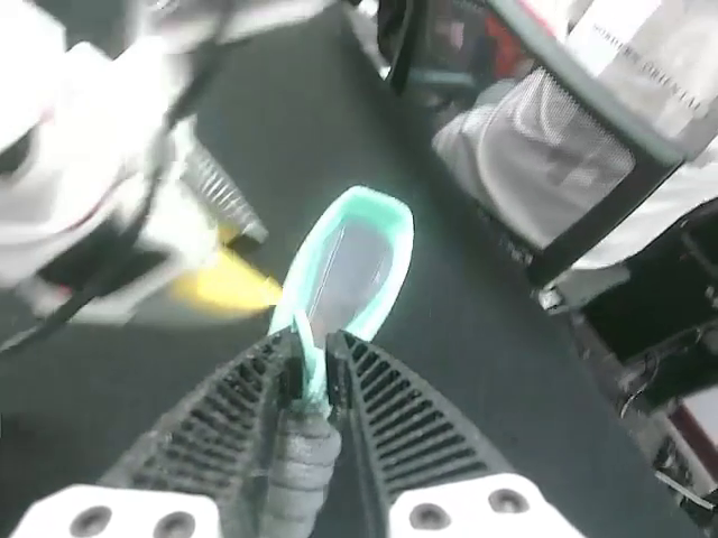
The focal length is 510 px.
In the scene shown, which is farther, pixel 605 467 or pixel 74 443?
pixel 605 467

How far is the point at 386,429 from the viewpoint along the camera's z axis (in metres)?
0.096

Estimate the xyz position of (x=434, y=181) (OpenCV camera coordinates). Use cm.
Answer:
(9.6, -9.4, 59.9)

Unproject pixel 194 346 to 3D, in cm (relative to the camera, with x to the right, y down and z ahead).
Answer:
(-11.4, 6.2, 36.8)

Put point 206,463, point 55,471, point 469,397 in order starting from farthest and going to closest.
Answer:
point 469,397 → point 55,471 → point 206,463

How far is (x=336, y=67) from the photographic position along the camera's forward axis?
0.640 meters

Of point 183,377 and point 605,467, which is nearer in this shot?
point 183,377

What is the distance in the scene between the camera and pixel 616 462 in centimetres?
47.3

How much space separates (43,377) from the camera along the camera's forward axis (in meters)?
0.318

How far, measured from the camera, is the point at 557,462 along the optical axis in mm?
444

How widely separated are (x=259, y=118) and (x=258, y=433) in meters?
0.478

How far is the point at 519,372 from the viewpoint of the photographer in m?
0.486

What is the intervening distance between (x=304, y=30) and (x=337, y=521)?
1.868 feet

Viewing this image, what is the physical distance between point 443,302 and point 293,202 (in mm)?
175

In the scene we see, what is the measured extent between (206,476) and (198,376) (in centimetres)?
29.2

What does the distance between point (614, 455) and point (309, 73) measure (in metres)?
0.519

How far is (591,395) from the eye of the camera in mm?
509

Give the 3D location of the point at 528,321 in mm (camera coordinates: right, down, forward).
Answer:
(183, 63, 532)

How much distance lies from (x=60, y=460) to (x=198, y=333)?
115mm

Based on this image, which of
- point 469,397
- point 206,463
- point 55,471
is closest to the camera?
point 206,463

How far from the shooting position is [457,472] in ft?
0.278

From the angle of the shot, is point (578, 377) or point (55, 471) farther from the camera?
point (578, 377)

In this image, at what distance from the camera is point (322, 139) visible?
55.2 centimetres
